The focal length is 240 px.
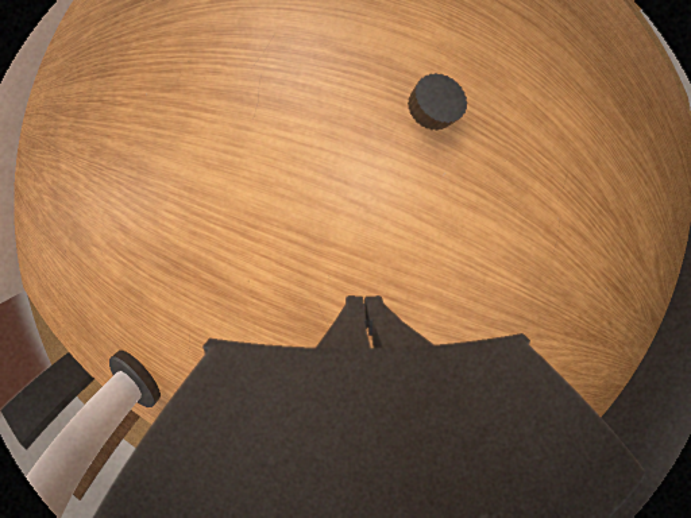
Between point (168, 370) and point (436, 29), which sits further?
point (168, 370)

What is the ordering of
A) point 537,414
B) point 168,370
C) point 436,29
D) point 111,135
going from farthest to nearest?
point 168,370 → point 111,135 → point 436,29 → point 537,414

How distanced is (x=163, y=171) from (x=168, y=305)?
0.121 meters

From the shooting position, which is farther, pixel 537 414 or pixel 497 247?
pixel 497 247

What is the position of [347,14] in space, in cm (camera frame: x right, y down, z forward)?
(0.2, -18.2, 11.3)

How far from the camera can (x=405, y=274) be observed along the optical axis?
0.166m

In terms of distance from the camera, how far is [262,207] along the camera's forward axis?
0.156m

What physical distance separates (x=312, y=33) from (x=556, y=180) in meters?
0.225

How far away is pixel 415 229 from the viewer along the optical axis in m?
0.157

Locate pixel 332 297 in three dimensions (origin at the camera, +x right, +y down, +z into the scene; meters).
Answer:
(-0.009, 0.028, 0.172)

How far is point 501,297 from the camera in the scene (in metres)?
0.169

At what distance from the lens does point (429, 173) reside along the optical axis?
5.76 inches

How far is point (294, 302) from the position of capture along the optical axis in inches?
6.86

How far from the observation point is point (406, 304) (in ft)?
0.564

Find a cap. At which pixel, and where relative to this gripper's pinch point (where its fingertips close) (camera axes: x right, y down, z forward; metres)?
(437, 101), offset (0.045, -0.116, -0.008)

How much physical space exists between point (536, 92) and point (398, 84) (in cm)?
12.5

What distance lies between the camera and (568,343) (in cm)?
18.4

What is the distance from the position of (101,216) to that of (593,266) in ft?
1.717
